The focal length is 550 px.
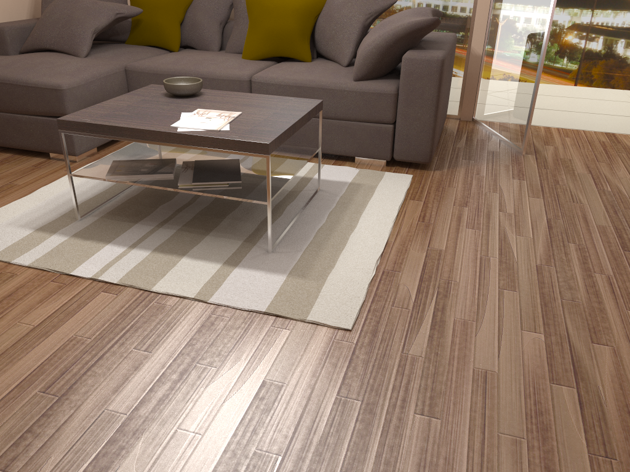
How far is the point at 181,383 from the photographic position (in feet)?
6.05

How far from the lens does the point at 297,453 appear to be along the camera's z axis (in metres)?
1.60

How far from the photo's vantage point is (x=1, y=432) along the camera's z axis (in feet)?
5.40

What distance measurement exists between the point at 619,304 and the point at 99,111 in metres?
2.62

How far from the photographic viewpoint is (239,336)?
2078 millimetres

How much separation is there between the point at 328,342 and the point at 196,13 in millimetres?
3546

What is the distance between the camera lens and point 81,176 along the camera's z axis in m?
2.79

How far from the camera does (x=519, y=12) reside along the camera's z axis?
158 inches

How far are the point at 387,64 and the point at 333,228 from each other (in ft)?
4.48

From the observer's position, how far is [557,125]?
4.78 m

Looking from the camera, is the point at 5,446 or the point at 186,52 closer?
the point at 5,446

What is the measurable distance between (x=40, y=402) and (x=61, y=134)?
145cm

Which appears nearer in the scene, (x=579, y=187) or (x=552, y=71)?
(x=579, y=187)

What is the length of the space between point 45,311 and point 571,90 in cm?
585

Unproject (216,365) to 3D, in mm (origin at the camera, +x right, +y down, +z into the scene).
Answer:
(-347, 460, 1928)

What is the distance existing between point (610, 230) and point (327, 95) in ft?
6.22

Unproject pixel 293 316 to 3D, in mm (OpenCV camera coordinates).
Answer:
(-85, 322, 2190)

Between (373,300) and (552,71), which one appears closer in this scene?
(373,300)

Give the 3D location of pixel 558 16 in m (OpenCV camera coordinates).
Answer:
(3.51, -3.17, 7.86)

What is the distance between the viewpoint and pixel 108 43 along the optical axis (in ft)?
15.5

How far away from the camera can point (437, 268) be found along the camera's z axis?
2559 mm

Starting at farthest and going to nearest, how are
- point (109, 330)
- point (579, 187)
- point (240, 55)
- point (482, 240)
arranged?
1. point (240, 55)
2. point (579, 187)
3. point (482, 240)
4. point (109, 330)

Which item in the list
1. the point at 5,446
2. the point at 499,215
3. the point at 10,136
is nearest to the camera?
the point at 5,446
